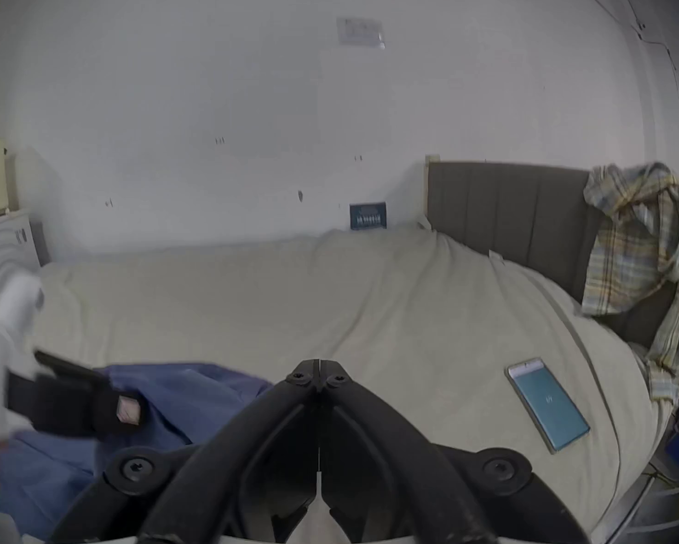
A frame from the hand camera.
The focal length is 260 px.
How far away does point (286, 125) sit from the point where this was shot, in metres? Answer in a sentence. The camera is separated from point (286, 125) by 0.991 metres.
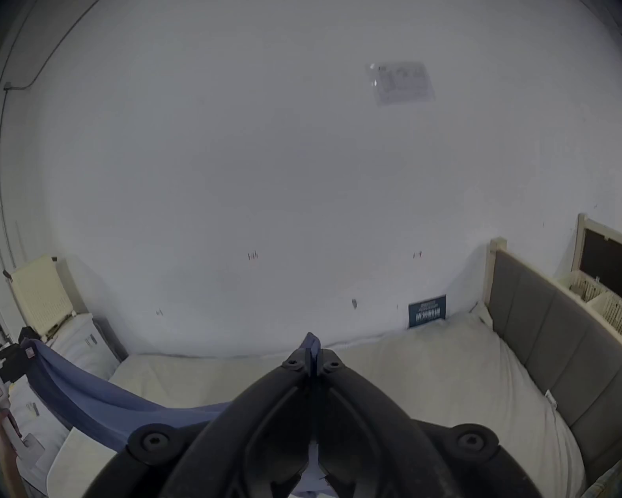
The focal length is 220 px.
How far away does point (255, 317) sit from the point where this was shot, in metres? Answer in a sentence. The camera is separated from point (255, 317) by 0.909 metres.
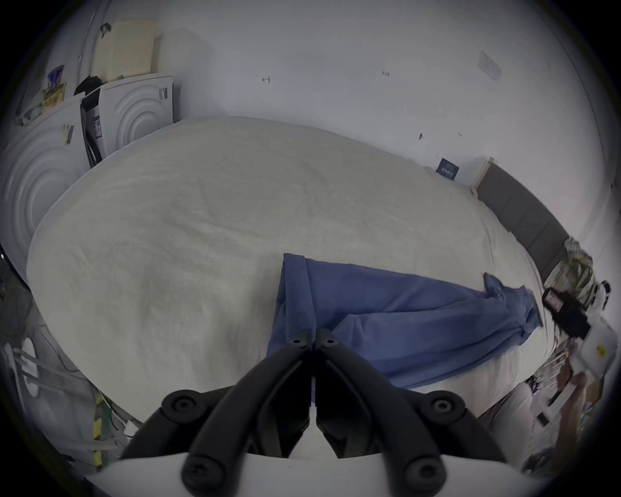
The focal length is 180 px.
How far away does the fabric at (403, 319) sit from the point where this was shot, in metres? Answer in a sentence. The camera is separated from the fabric at (403, 319) by 0.198 metres.
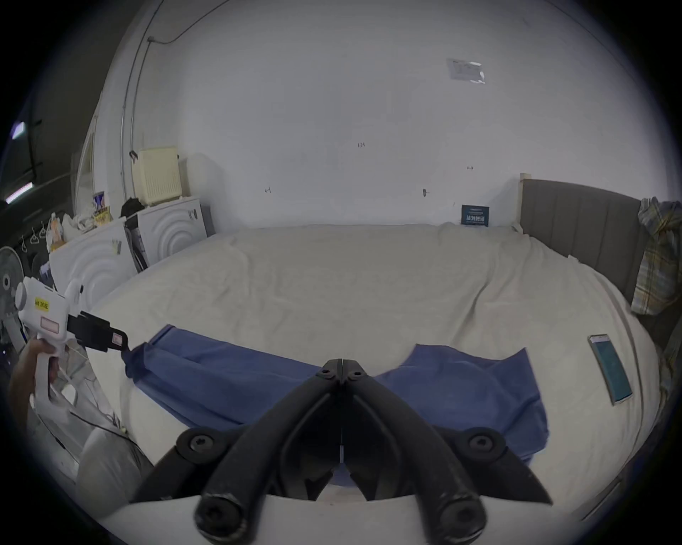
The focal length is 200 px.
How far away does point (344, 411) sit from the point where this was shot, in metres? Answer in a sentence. The camera is separated from point (344, 411) by 0.082 metres.
